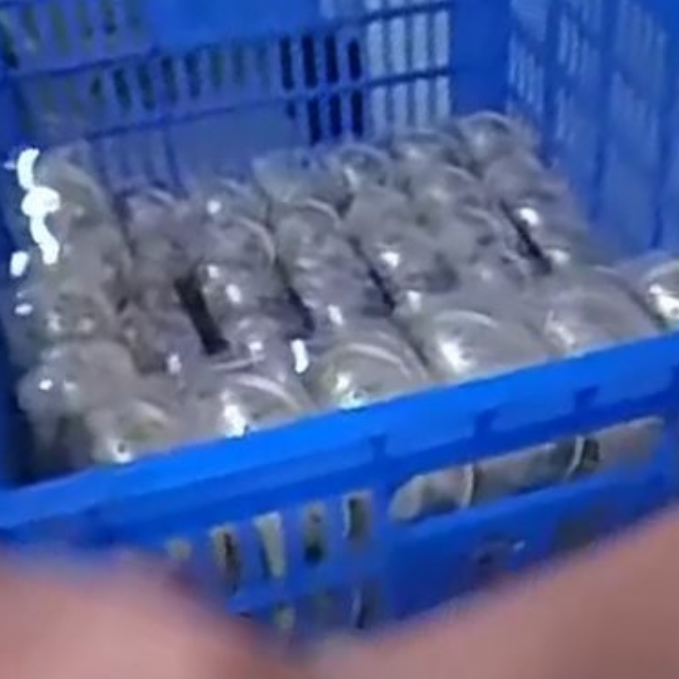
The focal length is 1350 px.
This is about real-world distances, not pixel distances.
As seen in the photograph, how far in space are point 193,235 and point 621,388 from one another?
58.8 cm

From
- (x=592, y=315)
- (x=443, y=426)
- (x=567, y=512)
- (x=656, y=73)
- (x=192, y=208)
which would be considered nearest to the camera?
(x=443, y=426)

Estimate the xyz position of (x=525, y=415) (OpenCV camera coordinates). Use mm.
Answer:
(76, 31, 551)

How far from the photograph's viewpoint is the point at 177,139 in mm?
1183

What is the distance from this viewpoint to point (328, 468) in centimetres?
53.5

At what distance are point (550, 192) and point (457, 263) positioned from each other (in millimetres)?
105

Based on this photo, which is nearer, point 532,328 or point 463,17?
point 532,328

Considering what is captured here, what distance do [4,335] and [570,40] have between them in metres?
0.548

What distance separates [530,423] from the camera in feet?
1.827

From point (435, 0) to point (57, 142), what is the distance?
0.341m

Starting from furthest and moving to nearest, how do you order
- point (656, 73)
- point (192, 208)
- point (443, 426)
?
1. point (192, 208)
2. point (656, 73)
3. point (443, 426)

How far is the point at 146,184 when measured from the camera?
116.9 cm

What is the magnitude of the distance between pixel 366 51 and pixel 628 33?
0.309 metres

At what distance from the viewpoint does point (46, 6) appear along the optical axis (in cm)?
109.1

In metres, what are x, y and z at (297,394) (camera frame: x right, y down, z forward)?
(-0.019, 0.026, 0.638)

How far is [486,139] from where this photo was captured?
1163 millimetres

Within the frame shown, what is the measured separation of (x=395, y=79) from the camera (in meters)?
1.222

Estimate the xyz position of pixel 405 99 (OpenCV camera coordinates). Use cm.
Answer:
(6.0, -21.5, 123.1)

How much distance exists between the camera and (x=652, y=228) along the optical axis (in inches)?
39.10

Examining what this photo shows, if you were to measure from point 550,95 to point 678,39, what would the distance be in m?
0.221

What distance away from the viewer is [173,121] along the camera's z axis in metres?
1.177

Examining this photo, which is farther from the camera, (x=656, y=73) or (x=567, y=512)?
(x=656, y=73)

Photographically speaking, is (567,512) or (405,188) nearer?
(567,512)
